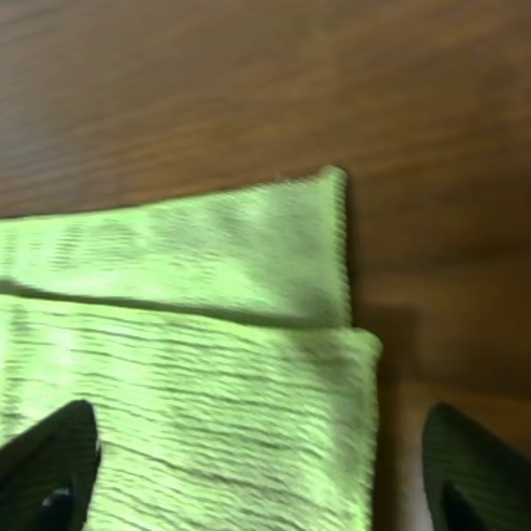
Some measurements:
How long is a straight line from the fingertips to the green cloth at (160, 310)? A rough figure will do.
approximately 0.08 m
